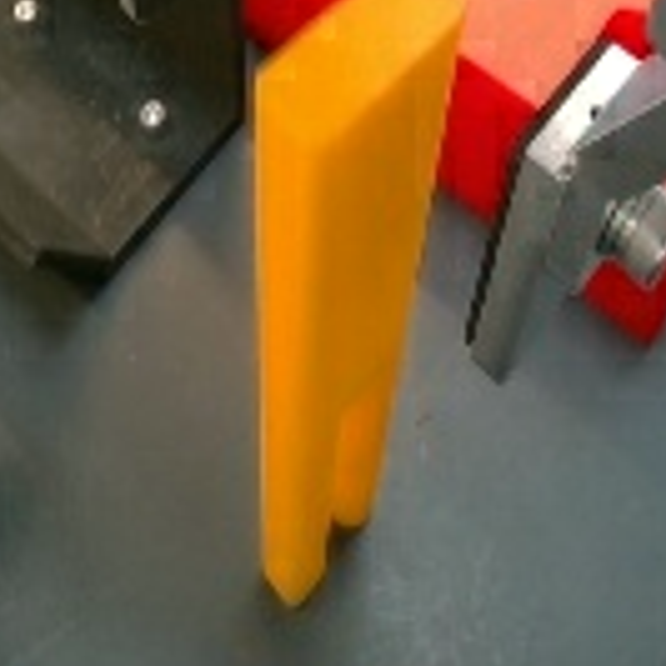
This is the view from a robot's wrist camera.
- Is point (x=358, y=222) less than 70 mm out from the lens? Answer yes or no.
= no
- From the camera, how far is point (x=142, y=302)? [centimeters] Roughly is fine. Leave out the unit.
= 28
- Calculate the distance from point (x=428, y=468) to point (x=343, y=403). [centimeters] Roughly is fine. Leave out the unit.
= 8
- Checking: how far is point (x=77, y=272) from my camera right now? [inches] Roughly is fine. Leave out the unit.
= 11
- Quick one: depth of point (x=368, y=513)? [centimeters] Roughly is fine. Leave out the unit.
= 25
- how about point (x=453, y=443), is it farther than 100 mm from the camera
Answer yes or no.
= yes
